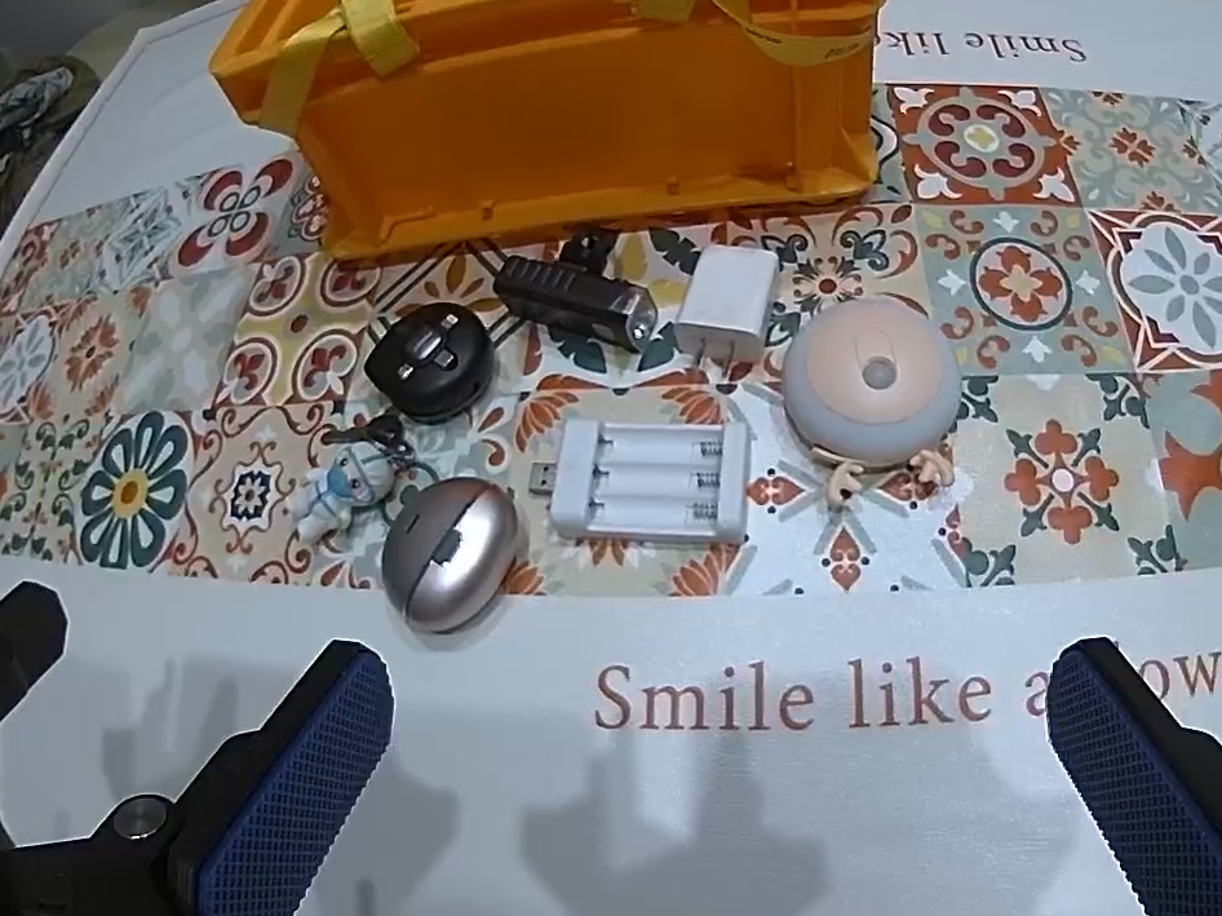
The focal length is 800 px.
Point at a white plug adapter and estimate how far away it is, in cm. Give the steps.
Position in the image: (727, 302)
Edges: (714, 364), (735, 247)
Span in pixels = sqrt((735 - 714)**2 + (364 - 247)**2) = 119 px
Actual span ~ 5.3 cm
Depth = focal length * actual span / span in pixels = 800 * 5.3 / 119 = 35.6 cm
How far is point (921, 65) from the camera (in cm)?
43.7
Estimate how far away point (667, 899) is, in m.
0.25
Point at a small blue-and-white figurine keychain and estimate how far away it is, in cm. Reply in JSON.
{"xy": [340, 490], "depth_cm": 30.9}
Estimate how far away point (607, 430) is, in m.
0.33
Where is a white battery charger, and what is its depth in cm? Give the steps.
Position in the image: (650, 483)
Edges: (553, 477), (745, 485)
Span in pixels = sqrt((745 - 553)**2 + (485 - 477)**2) = 192 px
Actual span ~ 7.6 cm
Depth = focal length * actual span / span in pixels = 800 * 7.6 / 192 = 31.7 cm
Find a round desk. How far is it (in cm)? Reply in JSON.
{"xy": [837, 890], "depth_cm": 24.3}
